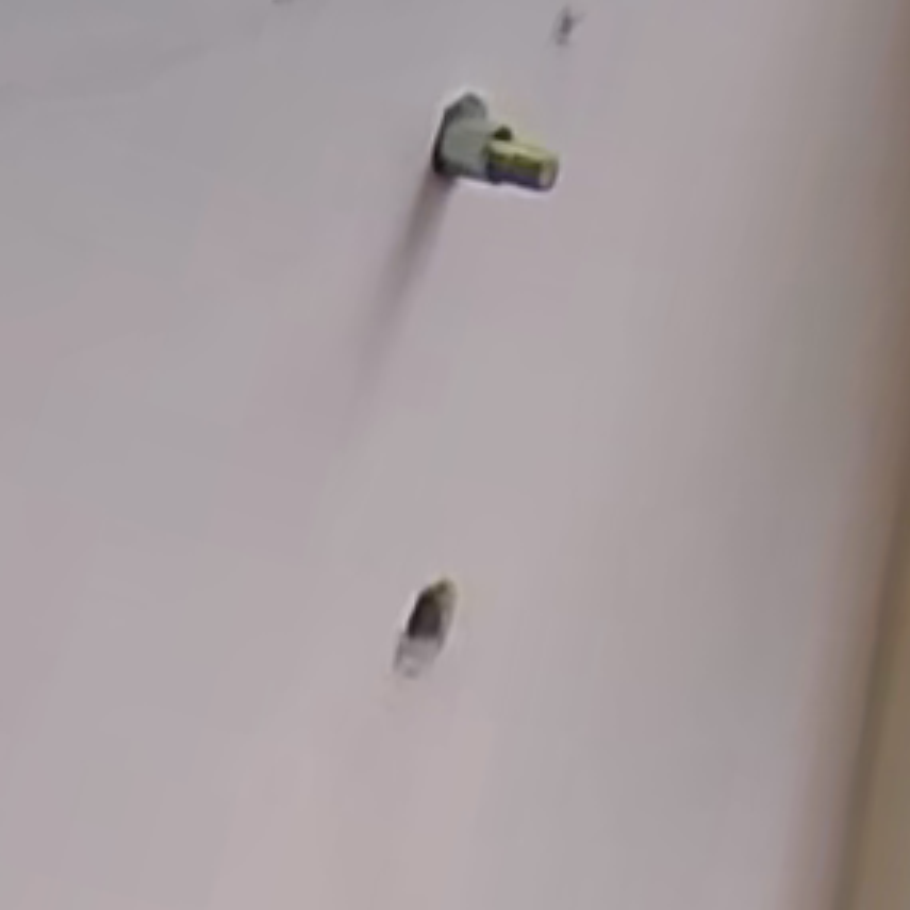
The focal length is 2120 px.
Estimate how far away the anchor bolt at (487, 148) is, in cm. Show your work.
Endpoints: (433, 143), (559, 162)
Physical size ≈ 2.8 cm
Size in pixels = √((559 - 433)² + (162 - 143)²) = 127 px
Depth = focal length × physical size / size in pixels = 2120 × 2.8 / 127 = 46.7 cm
